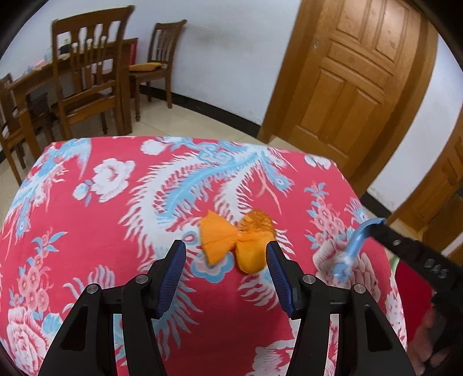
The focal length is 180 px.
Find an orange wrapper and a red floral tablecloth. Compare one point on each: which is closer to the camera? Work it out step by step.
Orange wrapper: at (231, 243), depth ≈ 14.7 cm
Red floral tablecloth: at (86, 246), depth ≈ 12.5 cm
Comparison: 12.5 < 14.7
Closer to the camera: red floral tablecloth
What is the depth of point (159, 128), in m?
1.285
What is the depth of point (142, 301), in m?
0.062
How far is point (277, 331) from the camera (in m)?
0.114
